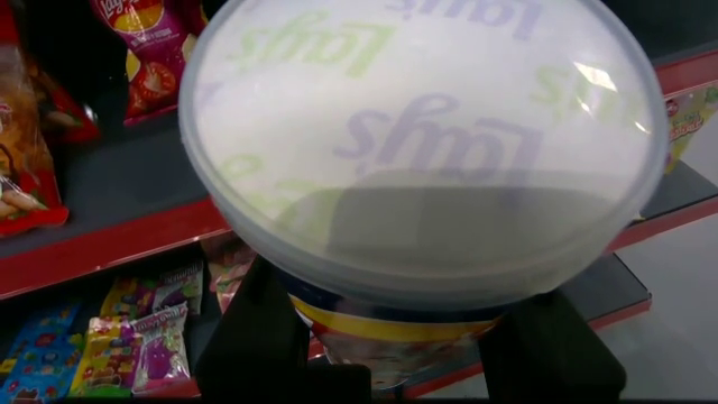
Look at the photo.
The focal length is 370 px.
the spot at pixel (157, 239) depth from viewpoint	14 inches
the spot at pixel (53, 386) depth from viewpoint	28 inches
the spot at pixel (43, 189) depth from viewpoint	15 inches
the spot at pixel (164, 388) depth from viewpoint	25 inches
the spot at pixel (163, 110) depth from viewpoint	19 inches
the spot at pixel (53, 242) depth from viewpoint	14 inches
